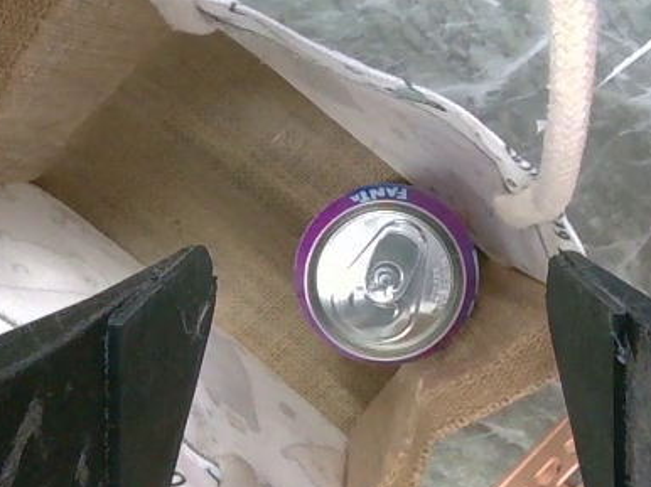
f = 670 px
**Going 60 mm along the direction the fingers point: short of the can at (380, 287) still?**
No.

